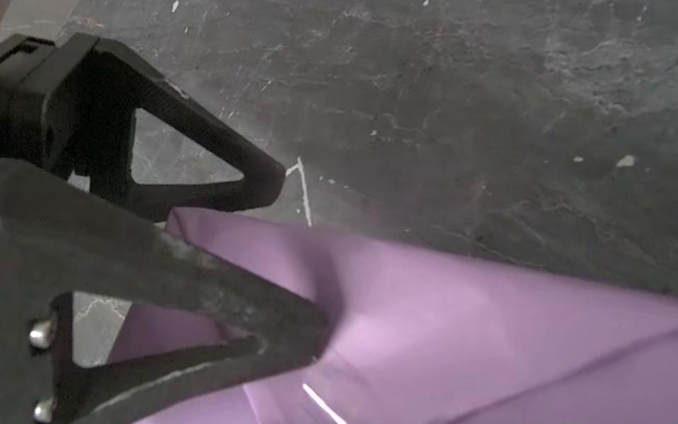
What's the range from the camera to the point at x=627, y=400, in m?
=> 0.096 meters
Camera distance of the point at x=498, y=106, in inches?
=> 10.5 inches
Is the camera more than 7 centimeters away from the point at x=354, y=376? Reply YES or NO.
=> YES
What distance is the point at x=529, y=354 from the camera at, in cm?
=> 10.0 centimeters
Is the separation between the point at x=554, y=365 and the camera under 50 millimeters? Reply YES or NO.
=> NO
